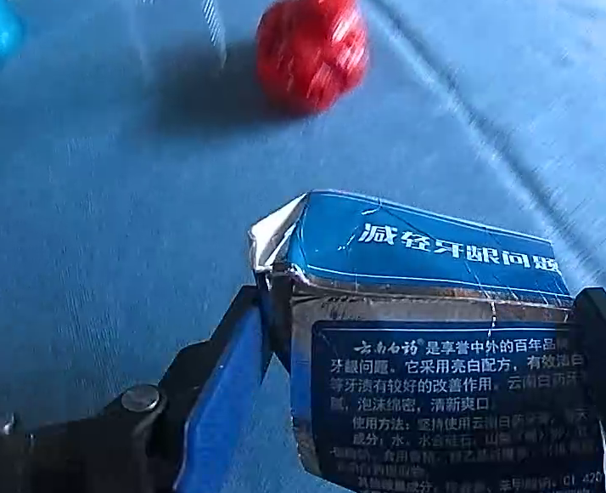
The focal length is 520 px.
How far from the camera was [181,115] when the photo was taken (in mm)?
265

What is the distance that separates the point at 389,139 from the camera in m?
0.241

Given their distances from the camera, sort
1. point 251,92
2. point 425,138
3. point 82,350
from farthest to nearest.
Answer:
1. point 251,92
2. point 425,138
3. point 82,350

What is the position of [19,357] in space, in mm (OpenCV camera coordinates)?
(-126, 52, 201)

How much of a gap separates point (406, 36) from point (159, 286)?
19.5cm

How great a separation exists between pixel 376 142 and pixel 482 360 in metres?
0.159

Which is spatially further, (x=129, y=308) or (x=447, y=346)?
(x=129, y=308)

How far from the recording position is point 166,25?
0.314 m

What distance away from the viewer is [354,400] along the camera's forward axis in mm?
105

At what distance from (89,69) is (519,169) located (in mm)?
261

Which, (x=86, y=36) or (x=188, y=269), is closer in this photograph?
(x=188, y=269)

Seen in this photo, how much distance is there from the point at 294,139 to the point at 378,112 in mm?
44

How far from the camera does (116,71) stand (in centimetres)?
29.3

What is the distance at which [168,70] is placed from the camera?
0.287 m

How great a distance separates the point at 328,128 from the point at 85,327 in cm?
14.6

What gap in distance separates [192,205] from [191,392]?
155mm

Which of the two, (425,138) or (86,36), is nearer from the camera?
(425,138)

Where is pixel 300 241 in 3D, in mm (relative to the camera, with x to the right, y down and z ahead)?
(0, -1, 118)

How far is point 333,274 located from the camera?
0.110 metres

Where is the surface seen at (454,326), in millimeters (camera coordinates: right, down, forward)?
(30, 17, 103)

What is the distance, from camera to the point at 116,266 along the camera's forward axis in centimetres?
22.0

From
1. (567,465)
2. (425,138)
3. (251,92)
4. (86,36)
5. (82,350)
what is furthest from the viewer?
(86,36)

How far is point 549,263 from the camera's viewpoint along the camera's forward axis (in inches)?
4.55
